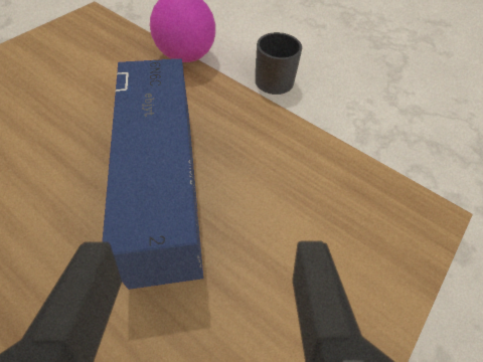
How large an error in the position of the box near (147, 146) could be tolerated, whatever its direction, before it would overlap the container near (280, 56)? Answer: 6.6cm
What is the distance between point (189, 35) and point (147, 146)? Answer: 13.0cm
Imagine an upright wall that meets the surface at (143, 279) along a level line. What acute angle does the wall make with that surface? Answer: 0°
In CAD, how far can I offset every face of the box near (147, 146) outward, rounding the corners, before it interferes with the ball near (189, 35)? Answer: 4.6cm
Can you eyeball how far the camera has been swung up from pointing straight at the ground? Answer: 34°
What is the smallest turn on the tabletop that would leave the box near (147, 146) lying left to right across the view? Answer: 81°
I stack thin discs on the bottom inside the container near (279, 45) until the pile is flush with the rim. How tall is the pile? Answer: 3.3cm
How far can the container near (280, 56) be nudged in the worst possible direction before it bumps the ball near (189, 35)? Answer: 4.0cm
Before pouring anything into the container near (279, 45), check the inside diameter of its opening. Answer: 3.3cm
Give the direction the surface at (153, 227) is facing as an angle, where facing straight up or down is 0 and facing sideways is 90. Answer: 0°
